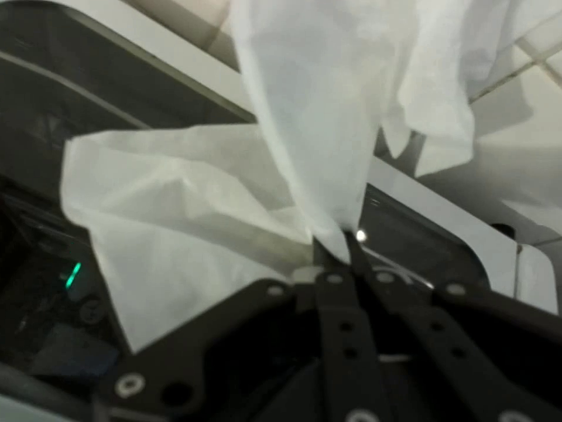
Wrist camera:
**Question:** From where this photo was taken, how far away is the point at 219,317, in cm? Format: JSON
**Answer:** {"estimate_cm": 10.7}

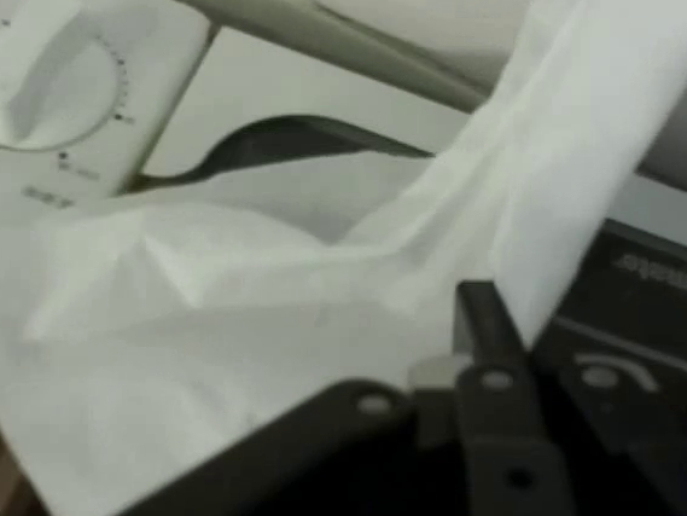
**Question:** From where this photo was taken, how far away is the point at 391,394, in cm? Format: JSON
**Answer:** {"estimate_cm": 12.3}

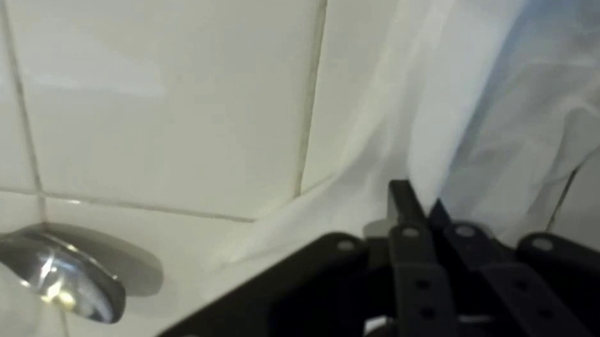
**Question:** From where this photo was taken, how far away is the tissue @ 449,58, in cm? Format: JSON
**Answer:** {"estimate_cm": 14.9}

